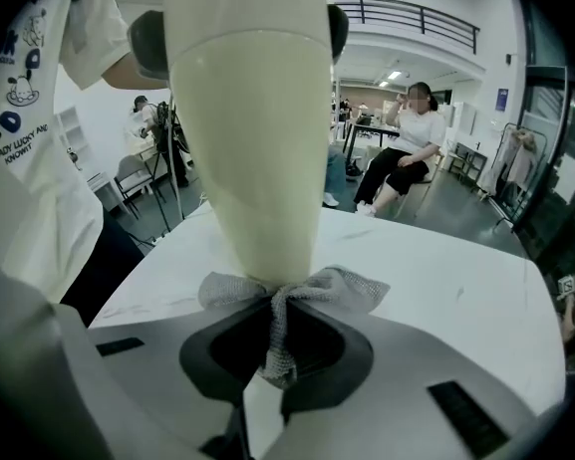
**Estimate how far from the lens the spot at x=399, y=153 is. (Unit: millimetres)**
1028 mm.

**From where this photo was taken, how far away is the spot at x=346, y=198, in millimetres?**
1575 mm.

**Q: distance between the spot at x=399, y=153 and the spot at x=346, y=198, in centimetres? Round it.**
70 cm.

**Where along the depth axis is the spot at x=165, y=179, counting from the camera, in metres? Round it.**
2.27 m.

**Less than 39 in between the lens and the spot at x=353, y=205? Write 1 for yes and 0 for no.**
0

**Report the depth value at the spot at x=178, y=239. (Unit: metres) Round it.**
0.18 m.

